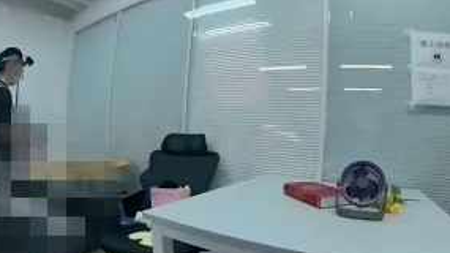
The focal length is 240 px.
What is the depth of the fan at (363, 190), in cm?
80.9
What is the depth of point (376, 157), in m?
1.40
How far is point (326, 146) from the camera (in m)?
1.52
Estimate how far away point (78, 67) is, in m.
2.67
